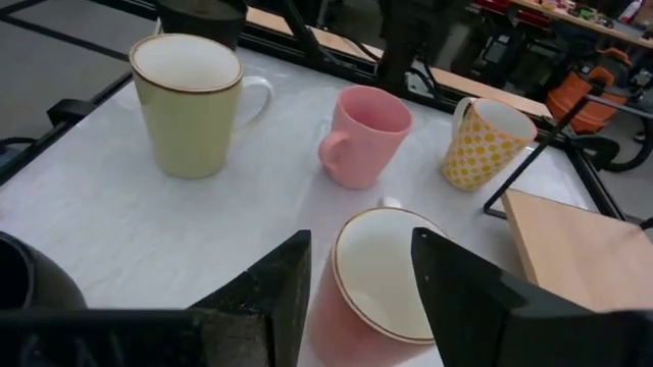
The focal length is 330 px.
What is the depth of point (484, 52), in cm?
251.5
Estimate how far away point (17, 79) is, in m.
1.589
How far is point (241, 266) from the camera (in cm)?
30.1
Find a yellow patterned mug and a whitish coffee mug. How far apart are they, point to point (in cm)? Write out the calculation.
Yellow patterned mug: at (493, 130), depth ≈ 38.2 cm
Whitish coffee mug: at (187, 67), depth ≈ 28.7 cm
Offset across the image ≈ 31.8 cm
Depth offset = 38.2 - 28.7 = 9.5 cm
Distance = sqrt(offset across the image^2 + depth offset^2) = sqrt(31.8^2 + 9.5^2) = 33.2 cm
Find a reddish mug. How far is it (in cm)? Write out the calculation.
Location: (372, 117)
Edge pixels: (339, 182), (384, 92)
Size in the image = sqrt((384 - 339)^2 + (182 - 92)^2) = 101 px
Actual size ≈ 11.9 cm
Depth = focal length * actual size / size in the image = 330 * 11.9 / 101 = 38.9 cm
